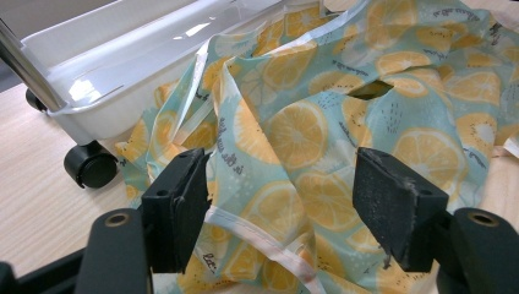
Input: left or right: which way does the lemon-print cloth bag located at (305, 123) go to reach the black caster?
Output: left
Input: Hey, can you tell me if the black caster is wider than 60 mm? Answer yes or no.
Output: no
